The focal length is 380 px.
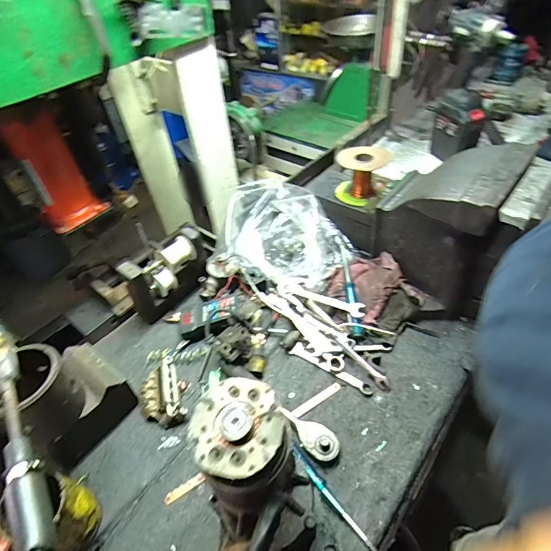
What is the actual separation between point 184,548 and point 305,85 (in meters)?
1.714

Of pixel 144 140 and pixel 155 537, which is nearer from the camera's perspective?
pixel 155 537

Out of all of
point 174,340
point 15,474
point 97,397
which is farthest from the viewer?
point 174,340

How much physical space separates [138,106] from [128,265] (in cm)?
58.7

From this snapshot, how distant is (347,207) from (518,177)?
29.0cm

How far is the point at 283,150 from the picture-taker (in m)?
1.473

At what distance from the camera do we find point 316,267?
75.6 cm

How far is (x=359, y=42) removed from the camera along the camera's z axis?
1186 mm

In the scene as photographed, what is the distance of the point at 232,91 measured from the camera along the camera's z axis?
1967mm

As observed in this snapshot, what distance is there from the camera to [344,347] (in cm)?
65.7

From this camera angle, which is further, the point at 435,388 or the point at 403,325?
the point at 403,325

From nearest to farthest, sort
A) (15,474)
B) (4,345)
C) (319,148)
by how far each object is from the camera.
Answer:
(15,474) → (4,345) → (319,148)

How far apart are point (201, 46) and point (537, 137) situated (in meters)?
0.974

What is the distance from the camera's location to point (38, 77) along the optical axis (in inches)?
22.89

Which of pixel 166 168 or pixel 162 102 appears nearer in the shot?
pixel 162 102

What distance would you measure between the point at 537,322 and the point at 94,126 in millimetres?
2827

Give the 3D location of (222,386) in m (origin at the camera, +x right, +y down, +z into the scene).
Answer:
(-0.042, 0.088, 0.301)

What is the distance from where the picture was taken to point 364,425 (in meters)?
0.585

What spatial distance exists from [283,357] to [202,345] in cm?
15.1

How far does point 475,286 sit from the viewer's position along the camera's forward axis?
0.652 meters

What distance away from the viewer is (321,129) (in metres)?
1.386

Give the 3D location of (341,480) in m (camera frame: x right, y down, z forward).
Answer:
(0.094, 0.293, 0.537)

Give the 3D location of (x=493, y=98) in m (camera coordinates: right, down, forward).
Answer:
(0.709, -0.574, 1.223)
